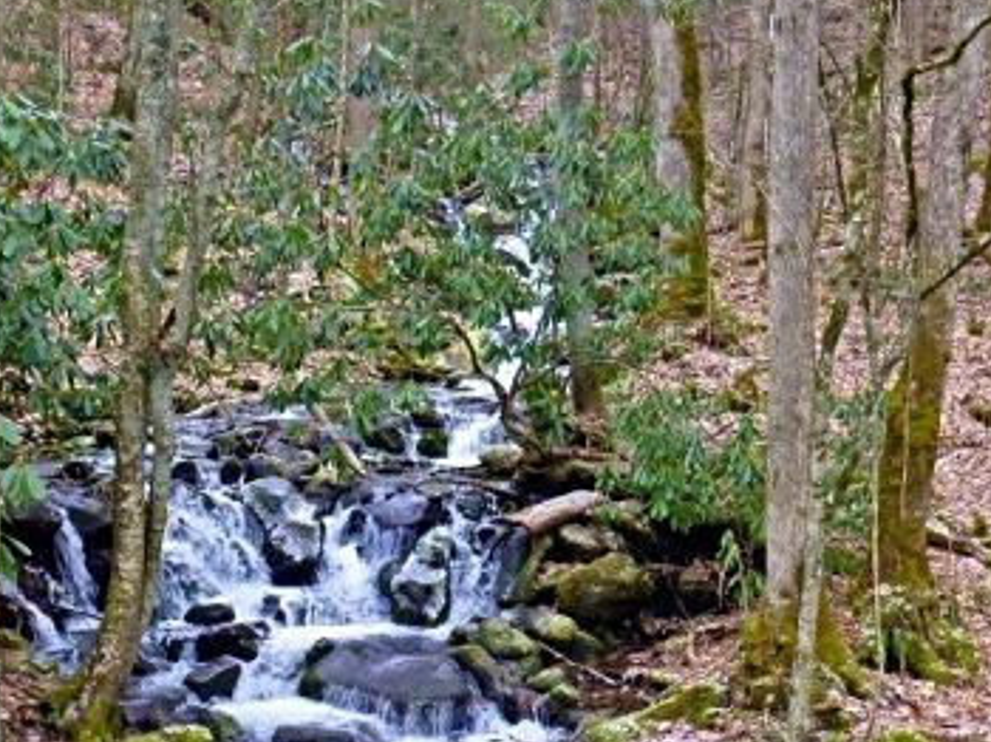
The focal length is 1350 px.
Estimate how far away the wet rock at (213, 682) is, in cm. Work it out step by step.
Edge pixels: (185, 678), (240, 678)
Actual span ≈ 35.6 cm
Span in the image = 240 - 185 = 55 px
Depth = focal length × actual span / span in the image = 1350 × 35.6 / 55 = 873.8 cm
